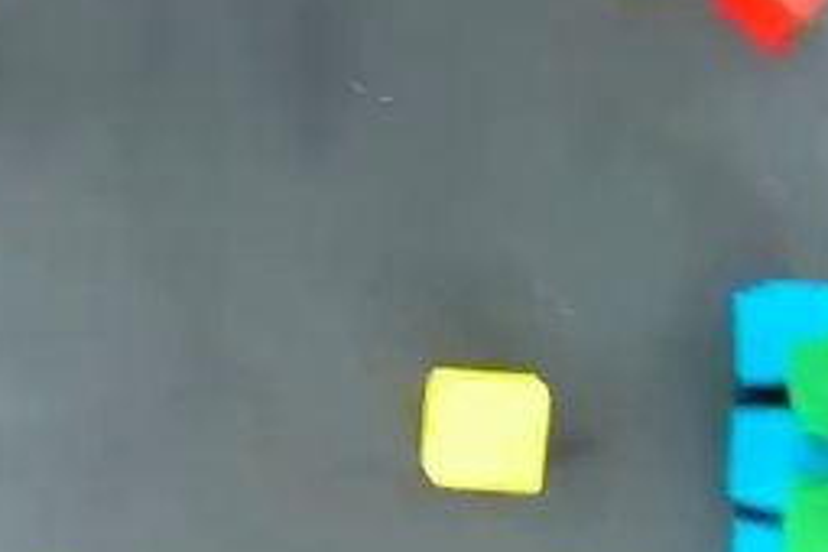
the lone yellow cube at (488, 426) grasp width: 4 centimeters
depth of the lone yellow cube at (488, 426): 18 centimeters
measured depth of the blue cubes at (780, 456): 18 centimeters
